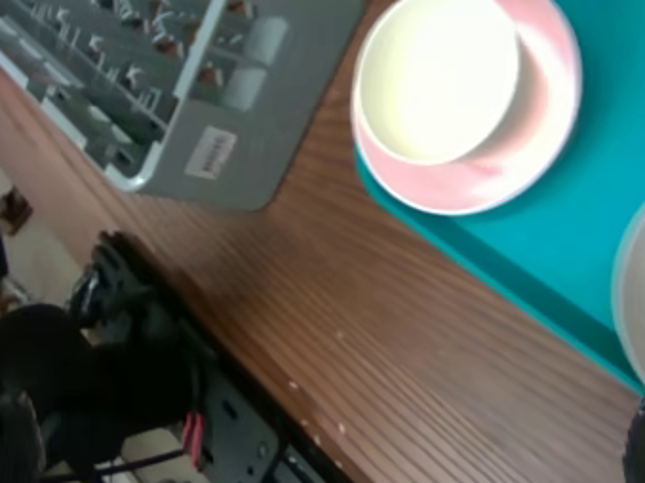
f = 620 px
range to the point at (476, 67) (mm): 260
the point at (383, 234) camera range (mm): 380
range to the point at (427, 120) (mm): 282
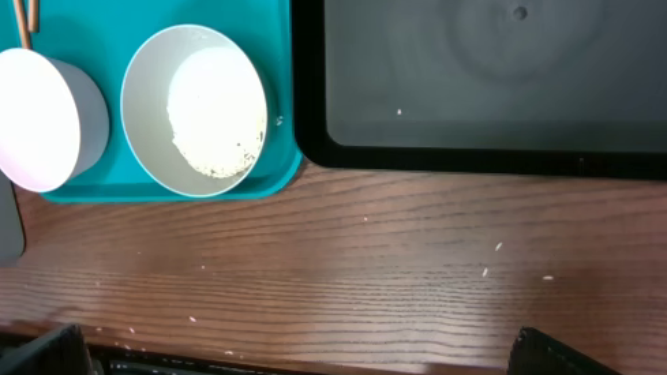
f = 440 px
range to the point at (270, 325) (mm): 380
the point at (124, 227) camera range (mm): 406
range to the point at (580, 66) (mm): 273
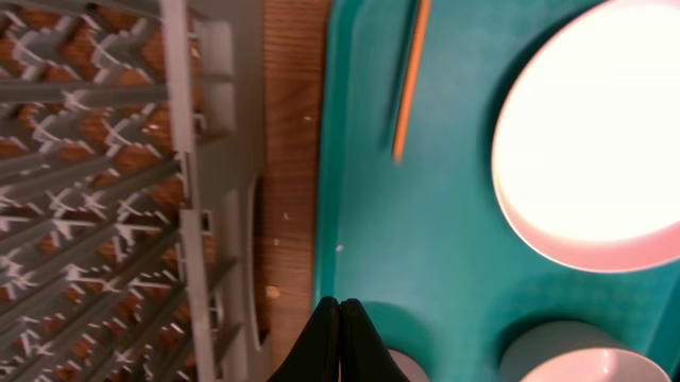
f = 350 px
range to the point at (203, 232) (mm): 183
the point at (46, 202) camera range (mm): 274
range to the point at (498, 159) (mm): 235
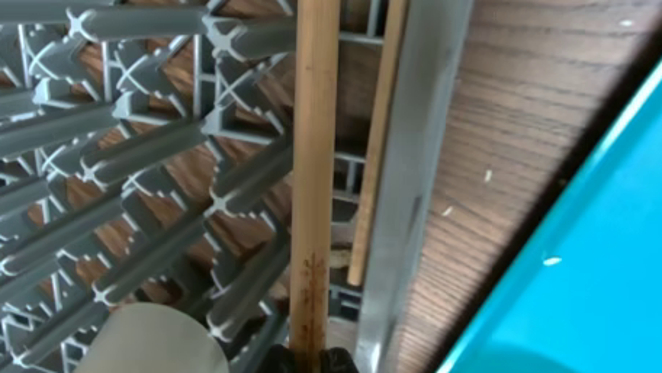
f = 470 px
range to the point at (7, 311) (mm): 319
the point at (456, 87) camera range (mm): 214
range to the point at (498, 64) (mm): 207
